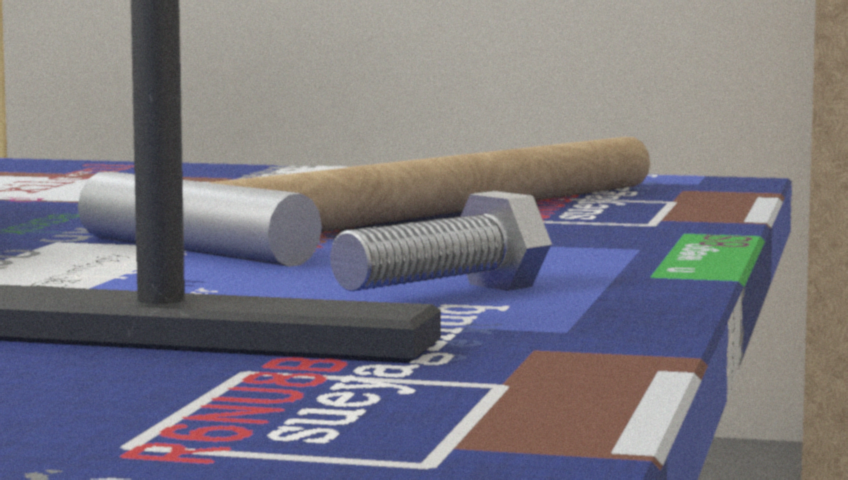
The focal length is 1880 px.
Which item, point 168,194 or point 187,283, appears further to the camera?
point 187,283

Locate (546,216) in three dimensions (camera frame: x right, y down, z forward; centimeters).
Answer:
(5.4, -1.0, 82.2)

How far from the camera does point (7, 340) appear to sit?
545 mm

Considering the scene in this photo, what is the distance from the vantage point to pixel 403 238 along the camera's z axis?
1.965 feet

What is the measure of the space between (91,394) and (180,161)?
8.7 cm

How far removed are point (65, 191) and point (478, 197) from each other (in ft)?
1.110

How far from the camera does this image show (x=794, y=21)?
2.884 m

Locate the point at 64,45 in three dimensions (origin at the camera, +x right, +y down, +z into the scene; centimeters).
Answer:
(-60.2, -32.6, 315.0)

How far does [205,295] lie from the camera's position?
553mm

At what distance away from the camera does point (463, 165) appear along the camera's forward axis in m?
0.819

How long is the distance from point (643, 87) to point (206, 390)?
2.514m

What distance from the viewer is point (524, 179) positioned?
2.773 ft

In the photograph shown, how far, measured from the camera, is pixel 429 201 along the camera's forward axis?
80.0 cm

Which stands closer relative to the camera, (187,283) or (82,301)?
(82,301)

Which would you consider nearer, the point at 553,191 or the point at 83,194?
the point at 83,194

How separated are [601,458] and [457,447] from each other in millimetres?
33

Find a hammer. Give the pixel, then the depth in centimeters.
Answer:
(359, 196), 76.7 centimeters

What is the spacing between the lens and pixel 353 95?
305.3cm
